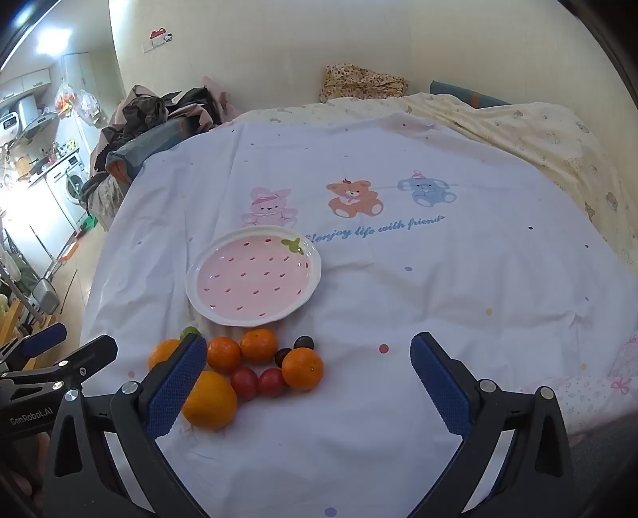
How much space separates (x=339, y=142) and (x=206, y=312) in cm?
62.7

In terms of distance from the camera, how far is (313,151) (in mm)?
644

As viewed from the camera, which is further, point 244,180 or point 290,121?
point 290,121

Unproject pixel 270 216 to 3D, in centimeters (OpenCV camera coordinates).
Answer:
(-7.5, -9.4, 46.6)

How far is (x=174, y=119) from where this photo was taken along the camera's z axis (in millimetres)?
739

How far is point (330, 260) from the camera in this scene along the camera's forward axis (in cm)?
36.7

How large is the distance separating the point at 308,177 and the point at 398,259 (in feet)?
1.02

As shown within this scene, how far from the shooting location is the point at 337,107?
1.01m

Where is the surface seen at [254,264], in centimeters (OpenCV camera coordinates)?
(-8.8, 0.0, 38.8)

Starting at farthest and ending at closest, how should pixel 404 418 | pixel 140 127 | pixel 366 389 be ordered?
pixel 140 127, pixel 366 389, pixel 404 418

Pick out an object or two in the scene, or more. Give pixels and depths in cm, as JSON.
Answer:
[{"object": "blue elephant", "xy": [426, 189], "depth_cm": 46.3}, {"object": "printed pink rabbit", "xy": [271, 207], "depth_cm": 48.4}, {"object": "orange bear", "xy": [353, 197], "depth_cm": 47.1}]

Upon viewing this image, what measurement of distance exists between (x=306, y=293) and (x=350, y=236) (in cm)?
13.7

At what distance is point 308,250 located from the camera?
374 millimetres

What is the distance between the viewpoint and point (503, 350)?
0.21 m

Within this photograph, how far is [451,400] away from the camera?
66 mm

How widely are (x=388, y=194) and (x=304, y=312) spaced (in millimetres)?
307

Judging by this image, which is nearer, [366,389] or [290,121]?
[366,389]

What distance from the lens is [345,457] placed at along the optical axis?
167 millimetres
